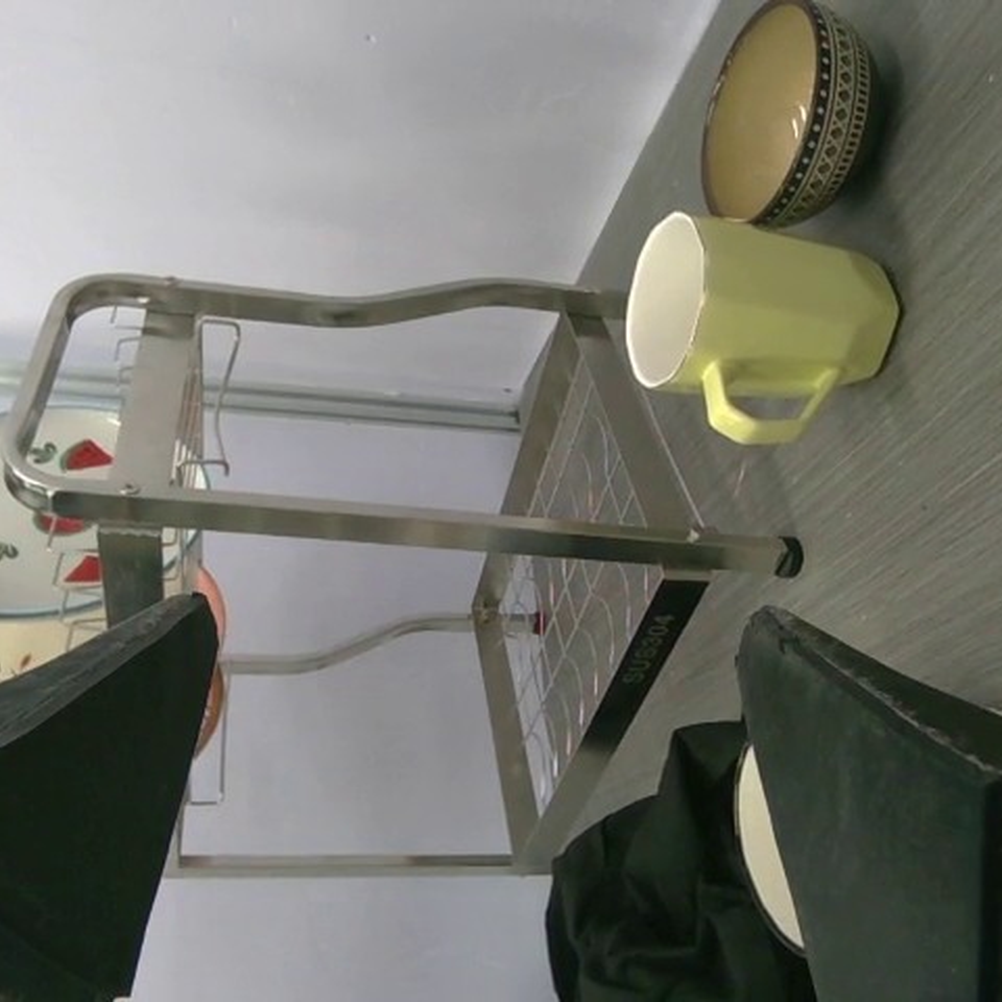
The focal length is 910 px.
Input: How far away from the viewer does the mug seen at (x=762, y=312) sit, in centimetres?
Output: 39.7 centimetres
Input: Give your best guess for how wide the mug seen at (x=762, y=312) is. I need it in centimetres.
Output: 12.5 centimetres
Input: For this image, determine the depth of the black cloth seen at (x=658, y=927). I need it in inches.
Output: 20.3 inches
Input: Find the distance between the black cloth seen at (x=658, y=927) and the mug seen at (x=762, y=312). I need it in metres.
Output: 0.348 metres
